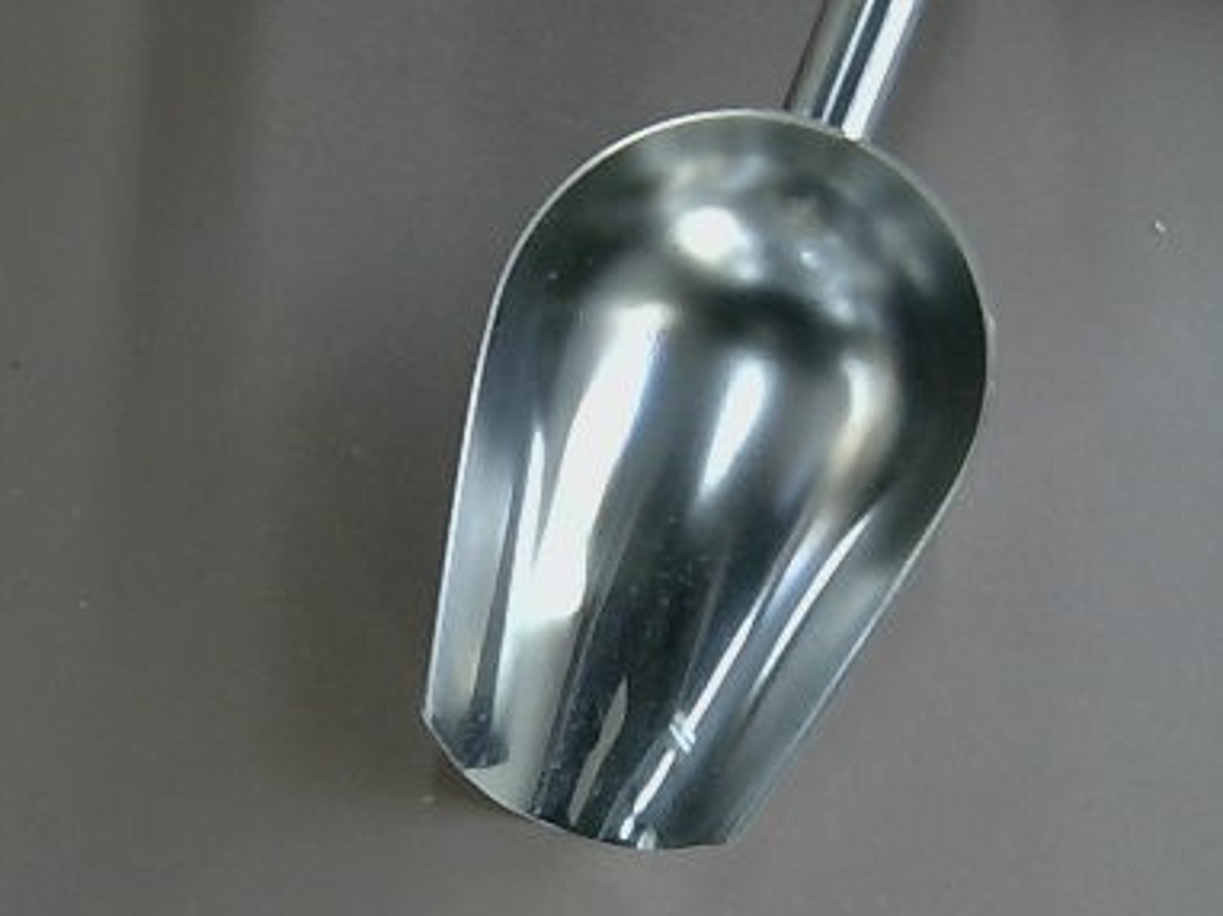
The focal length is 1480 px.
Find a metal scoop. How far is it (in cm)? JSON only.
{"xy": [702, 504], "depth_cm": 30.3}
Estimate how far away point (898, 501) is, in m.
0.297
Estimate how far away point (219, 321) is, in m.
0.330
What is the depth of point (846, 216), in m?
0.292
